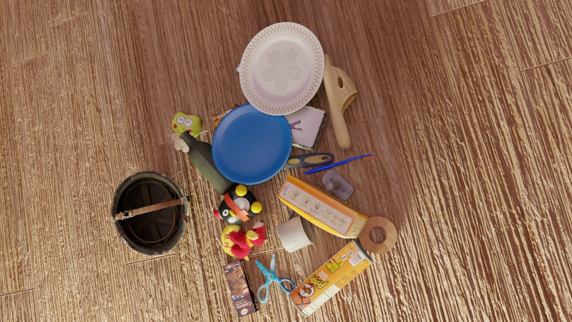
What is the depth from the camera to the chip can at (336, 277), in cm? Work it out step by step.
Edges: (295, 308), (365, 250)
Actual span across the line of sight ≈ 22.6 cm
Span in the image = √((365 - 295)² + (308 - 250)²) = 91 px
Focal length ≈ 410 px
Distance from the camera = focal length · actual span / span in the image = 410 · 22.6 / 91 = 101.8 cm
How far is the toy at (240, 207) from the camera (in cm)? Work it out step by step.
Edges: (215, 217), (246, 186)
Actual span across the line of sight ≈ 11.7 cm
Span in the image = √((246 - 215)² + (217 - 186)²) = 44 px
Distance from the camera = focal length · actual span / span in the image = 410 · 11.7 / 44 = 109.0 cm
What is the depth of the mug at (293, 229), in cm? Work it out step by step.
Edges: (292, 211), (305, 246)
Actual span across the line of sight ≈ 9.8 cm
Span in the image = √((305 - 292)² + (246 - 211)²) = 37 px
Distance from the camera = focal length · actual span / span in the image = 410 · 9.8 / 37 = 108.6 cm
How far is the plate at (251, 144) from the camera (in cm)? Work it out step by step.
Edges: (249, 103), (249, 185)
Actual span across the line of sight ≈ 21.6 cm
Span in the image = 185 - 103 = 82 px
Distance from the camera = focal length · actual span / span in the image = 410 · 21.6 / 82 = 108.0 cm
